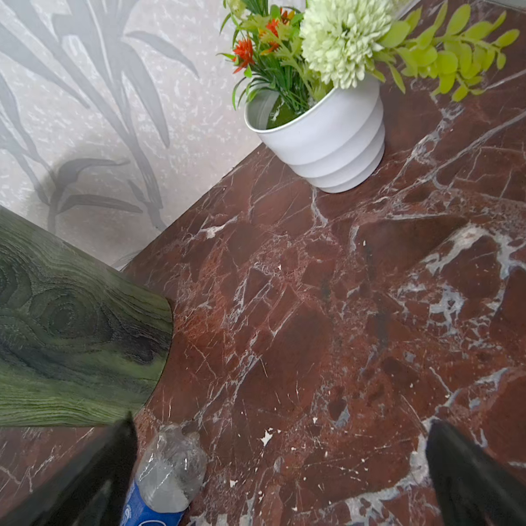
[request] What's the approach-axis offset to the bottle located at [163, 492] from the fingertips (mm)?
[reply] About 88mm.
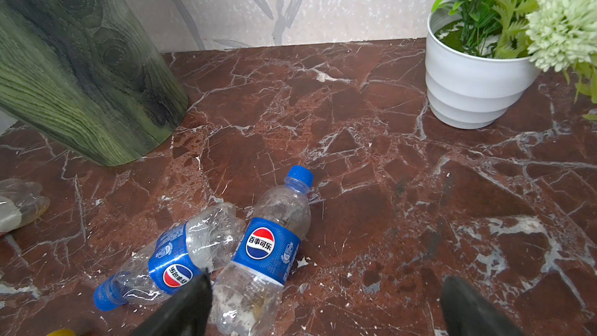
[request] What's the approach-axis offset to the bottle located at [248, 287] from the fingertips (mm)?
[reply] About 75mm.
